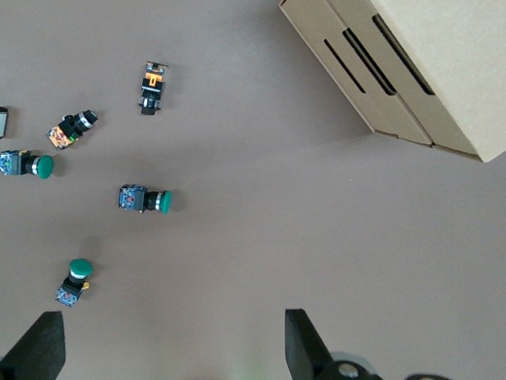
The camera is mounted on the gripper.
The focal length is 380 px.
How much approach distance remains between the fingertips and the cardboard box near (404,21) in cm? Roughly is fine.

17 cm.

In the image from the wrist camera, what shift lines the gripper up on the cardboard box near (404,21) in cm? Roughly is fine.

Right by 18 cm, up by 17 cm.

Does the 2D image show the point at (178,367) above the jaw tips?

No.

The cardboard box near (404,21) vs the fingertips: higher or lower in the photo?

Higher.

